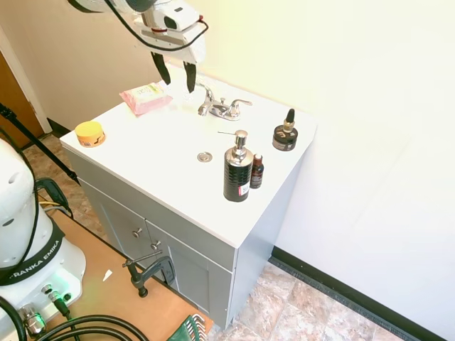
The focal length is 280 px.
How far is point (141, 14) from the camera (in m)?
0.60
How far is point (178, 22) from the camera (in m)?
0.57
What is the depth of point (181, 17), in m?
0.57
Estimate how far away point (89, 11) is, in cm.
55.1
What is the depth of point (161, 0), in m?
0.56
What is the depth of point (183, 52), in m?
0.64
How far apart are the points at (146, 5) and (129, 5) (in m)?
0.03
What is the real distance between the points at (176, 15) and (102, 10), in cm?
14.1
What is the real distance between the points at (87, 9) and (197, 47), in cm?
22.0
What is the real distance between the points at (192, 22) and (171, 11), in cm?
4.5
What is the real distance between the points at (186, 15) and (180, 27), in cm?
3.0
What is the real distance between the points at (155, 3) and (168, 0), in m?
0.03
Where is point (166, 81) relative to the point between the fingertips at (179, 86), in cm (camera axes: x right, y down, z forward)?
-3.8, -1.5, 0.6
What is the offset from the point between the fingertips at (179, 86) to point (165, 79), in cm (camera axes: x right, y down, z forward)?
-3.9, -1.8, 0.1
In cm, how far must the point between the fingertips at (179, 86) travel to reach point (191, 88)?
5.1
